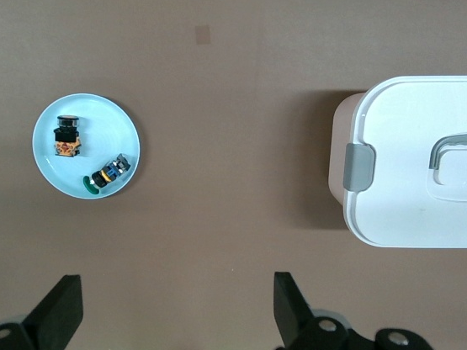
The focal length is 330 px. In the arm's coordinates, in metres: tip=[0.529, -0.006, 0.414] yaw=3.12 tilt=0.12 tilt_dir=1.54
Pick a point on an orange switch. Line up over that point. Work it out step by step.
Orange switch: at (67, 139)
Going straight down, the gripper lands at: (194, 142)
Gap right in the image ≈ -0.212 m
Gap up in the image ≈ 0.015 m
Image right, in the arm's axes = (cos(yaw), sin(yaw)) = (cos(3.12), sin(3.12)) = (-1.000, 0.022)
Image up, in the arm's axes = (-sin(yaw), cos(yaw)) = (-0.022, -1.000)
Move = gap right · image right + gap up · image up = -0.212 · (-1.000, 0.022) + 0.015 · (-0.022, -1.000) = (0.212, -0.020) m
Target = tip + move = (0.529, -0.006) + (0.212, -0.020) = (0.741, -0.026) m
Length of the move = √(0.212² + (-0.020)²) = 0.213 m
Lined up to begin with (within 0.02 m)? 0.213 ≥ 0.02, so no
